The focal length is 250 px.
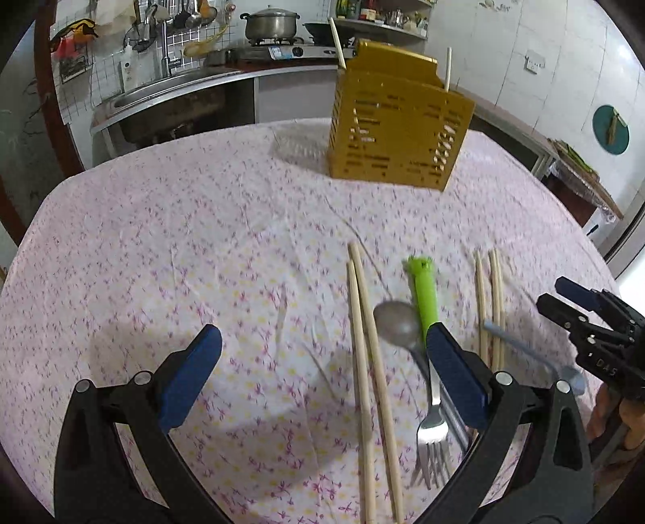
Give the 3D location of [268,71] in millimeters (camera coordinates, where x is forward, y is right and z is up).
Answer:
(739, -203, 703)

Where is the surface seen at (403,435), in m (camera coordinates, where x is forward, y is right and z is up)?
(0.123, 0.052, -0.114)

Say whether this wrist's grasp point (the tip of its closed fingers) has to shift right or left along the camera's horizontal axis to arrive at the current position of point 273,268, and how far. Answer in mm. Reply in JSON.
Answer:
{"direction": "left", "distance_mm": 38}

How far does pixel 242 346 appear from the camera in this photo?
0.153 metres

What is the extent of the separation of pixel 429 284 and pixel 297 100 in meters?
1.134

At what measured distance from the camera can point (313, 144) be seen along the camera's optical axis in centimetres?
33.0

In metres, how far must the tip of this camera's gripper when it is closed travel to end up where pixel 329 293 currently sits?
0.055

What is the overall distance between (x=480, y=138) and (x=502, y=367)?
0.578 metres

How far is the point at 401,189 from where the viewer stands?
282 mm

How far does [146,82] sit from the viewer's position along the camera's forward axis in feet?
2.478

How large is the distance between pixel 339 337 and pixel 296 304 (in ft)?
0.128

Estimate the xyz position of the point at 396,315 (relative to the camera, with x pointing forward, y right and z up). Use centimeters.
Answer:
(17.7, 5.5, -4.4)

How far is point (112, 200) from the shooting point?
0.228 m

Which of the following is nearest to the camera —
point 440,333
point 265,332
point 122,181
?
point 440,333

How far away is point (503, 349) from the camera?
159 millimetres

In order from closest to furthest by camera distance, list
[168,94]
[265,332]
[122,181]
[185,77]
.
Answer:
[265,332] < [122,181] < [168,94] < [185,77]

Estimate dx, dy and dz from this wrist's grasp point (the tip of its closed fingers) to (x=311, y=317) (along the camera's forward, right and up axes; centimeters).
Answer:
(4.1, -0.7, -0.7)

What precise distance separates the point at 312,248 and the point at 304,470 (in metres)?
0.168

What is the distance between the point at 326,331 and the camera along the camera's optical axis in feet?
0.544

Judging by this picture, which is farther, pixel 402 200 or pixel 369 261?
pixel 402 200

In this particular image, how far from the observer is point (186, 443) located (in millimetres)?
104

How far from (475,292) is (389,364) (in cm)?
11.3

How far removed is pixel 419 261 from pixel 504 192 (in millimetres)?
278

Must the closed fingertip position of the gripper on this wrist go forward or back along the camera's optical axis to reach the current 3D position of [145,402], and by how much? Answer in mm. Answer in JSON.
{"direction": "back", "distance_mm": 81}

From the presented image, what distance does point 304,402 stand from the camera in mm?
135

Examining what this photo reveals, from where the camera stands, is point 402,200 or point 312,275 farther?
point 402,200
